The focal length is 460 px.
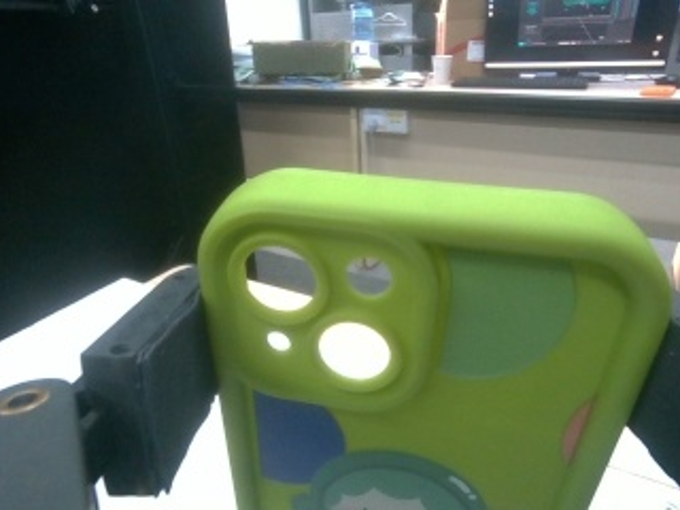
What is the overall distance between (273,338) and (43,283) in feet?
4.611

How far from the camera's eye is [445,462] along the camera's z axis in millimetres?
87

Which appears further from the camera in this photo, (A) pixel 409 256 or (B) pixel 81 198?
(B) pixel 81 198

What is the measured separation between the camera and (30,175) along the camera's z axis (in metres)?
1.201

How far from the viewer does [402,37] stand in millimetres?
3604

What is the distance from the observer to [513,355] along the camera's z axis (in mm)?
77

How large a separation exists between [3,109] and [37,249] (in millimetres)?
349

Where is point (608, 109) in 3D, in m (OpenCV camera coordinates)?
(0.603, -0.327, 1.002)

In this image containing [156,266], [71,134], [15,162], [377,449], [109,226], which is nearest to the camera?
[377,449]

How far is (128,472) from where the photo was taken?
0.236 feet

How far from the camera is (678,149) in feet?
4.150

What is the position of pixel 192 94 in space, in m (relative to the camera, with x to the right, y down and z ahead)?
(-0.441, -0.482, 1.405)

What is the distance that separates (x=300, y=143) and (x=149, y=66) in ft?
2.143

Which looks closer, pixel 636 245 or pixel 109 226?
pixel 636 245

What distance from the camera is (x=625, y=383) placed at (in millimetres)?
74

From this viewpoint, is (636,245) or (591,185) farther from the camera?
(591,185)

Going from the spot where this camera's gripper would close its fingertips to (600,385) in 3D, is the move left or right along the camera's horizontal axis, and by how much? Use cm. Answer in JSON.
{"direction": "right", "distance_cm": 3.0}

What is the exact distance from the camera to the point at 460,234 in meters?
0.070

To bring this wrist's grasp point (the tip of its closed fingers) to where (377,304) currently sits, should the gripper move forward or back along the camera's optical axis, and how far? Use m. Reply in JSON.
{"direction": "back", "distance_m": 0.034}

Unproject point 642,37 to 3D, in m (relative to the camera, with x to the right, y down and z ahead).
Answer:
(1.004, -0.723, 1.474)

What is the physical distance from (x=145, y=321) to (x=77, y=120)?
4.887 feet

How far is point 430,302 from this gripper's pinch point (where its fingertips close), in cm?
3.8

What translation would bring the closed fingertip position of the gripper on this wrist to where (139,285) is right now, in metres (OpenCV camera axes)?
(-0.273, 0.033, 0.496)

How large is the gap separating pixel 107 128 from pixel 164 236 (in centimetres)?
39.8

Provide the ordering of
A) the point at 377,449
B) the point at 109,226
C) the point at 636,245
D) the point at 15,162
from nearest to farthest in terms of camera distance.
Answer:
the point at 636,245
the point at 377,449
the point at 15,162
the point at 109,226

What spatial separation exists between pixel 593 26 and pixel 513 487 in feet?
6.079

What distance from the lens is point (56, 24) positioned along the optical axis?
124.0 centimetres
